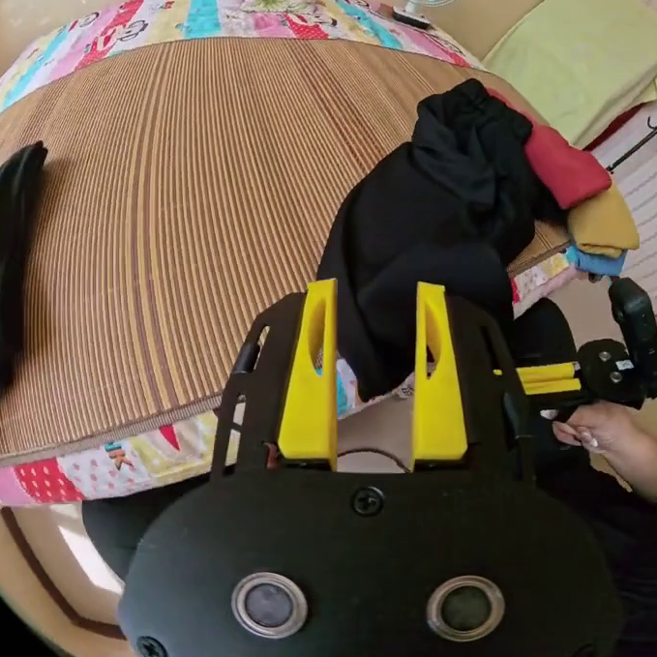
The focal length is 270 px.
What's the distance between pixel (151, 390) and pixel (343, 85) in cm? Close to 60 cm.
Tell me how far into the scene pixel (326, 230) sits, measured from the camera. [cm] That's 31 cm.
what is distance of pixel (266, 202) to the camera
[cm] Pixel (266, 202) sits about 30 cm away.
